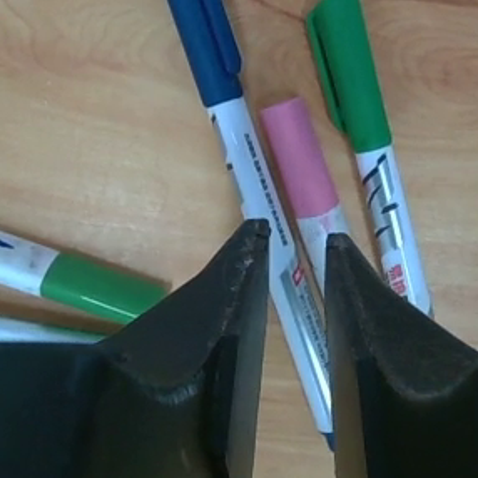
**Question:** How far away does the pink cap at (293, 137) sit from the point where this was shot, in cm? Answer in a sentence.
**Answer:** Seen from the camera, the pink cap at (293, 137) lies at a depth of 16.9 cm.

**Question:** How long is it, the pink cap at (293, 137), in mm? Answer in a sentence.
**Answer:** Based on the photo, the length of the pink cap at (293, 137) is estimated at 30 mm.

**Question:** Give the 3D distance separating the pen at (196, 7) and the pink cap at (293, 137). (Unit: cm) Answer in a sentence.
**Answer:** A straight line from the pen at (196, 7) to the pink cap at (293, 137) would be 4.1 cm long.

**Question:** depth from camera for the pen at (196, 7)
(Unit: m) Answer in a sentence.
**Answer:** The distance between the lens and the pen at (196, 7) is 0.161 m.

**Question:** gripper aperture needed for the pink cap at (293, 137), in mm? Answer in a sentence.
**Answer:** The width across the pink cap at (293, 137) works out to 12 mm.

